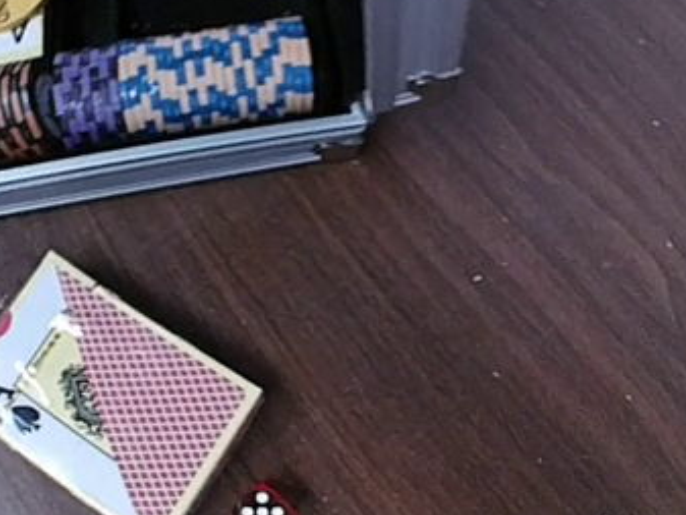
Euclidean distance point (102, 184) to point (143, 13) (centimeters): 8.7
lens-to-point (143, 13) distance (centimeters): 28.1
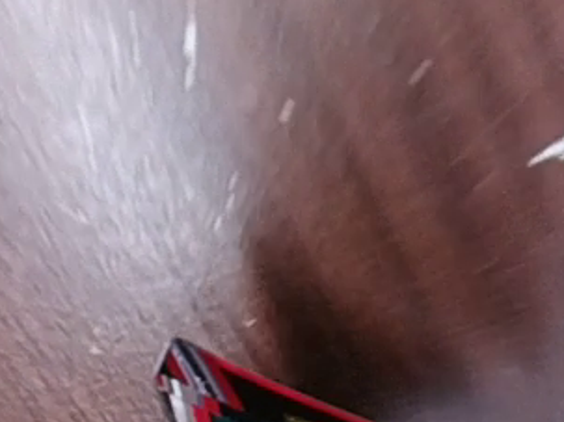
Euclidean distance point (553, 149) to point (369, 409) (centimeters): 5.7
lens-to-point (451, 179) distance (centimeters): 9.1
